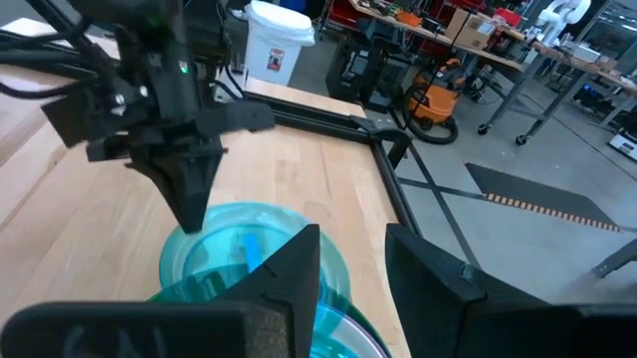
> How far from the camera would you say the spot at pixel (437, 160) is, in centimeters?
Roughly 267cm
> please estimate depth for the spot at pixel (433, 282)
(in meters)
Roughly 0.07m
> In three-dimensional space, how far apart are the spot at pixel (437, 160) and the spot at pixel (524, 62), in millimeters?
Roughly 1505mm
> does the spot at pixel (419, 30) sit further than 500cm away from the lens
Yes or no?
No
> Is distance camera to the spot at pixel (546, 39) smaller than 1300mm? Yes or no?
No
